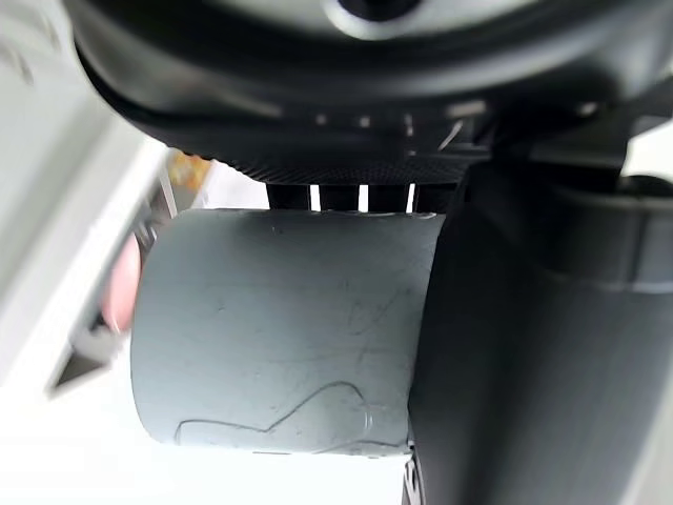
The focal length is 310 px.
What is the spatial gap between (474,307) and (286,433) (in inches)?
2.15

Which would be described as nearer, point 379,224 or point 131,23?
point 131,23

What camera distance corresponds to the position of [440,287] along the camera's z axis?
0.06 metres

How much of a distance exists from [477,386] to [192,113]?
0.208 ft

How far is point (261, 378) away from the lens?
2.92 inches

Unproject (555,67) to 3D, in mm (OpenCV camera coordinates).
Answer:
(26, -25, 39)

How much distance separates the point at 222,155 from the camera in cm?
6.2

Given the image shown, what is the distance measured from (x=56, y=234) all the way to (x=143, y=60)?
0.42m

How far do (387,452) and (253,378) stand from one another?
0.04 metres

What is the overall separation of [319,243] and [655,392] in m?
0.07

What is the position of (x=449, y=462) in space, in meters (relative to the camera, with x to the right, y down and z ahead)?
(0.018, 0.035, 0.057)

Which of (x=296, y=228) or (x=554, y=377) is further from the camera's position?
(x=296, y=228)

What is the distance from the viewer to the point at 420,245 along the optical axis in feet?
0.26

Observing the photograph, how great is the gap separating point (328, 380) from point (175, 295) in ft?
0.14

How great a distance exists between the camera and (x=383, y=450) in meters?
0.07

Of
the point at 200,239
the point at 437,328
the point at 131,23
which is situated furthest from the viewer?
the point at 200,239

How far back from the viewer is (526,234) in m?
0.04

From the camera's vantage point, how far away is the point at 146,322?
0.08 meters

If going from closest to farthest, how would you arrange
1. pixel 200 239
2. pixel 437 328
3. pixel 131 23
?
pixel 131 23 < pixel 437 328 < pixel 200 239

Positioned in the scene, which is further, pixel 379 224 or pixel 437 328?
pixel 379 224

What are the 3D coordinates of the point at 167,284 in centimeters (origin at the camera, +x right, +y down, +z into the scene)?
(-4.6, 0.4, 7.8)

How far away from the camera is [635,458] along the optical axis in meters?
0.04

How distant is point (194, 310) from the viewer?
0.08 meters
